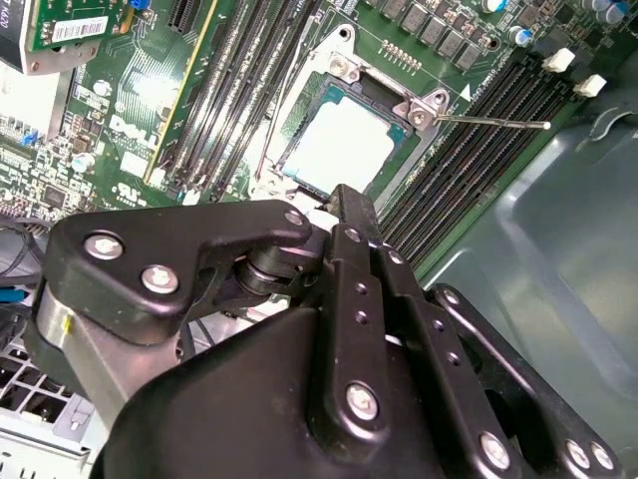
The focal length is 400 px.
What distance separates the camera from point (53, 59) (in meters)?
0.14

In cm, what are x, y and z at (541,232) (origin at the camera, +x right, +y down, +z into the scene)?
(10.8, -0.2, 18.9)

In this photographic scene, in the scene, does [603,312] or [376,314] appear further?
[603,312]

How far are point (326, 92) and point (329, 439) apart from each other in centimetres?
16.7

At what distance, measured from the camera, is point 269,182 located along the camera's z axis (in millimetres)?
218

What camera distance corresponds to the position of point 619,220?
156 mm

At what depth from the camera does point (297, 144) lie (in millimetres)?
205

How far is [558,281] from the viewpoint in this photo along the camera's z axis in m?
0.17

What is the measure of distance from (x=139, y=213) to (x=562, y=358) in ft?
0.51

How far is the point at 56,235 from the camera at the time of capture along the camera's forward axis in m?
0.07

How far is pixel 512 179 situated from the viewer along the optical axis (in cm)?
21.8

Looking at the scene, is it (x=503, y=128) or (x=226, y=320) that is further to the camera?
(x=226, y=320)

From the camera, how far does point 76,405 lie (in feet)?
0.79

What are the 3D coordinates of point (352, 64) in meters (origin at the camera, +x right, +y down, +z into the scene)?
(0.016, -0.081, 0.186)

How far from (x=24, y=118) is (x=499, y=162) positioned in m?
0.25

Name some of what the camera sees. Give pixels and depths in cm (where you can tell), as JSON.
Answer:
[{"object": "cpu", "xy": [344, 149], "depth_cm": 20.4}, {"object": "thin lever", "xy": [488, 122]}]

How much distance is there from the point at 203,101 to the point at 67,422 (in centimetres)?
20.5

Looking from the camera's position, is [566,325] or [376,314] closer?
[376,314]
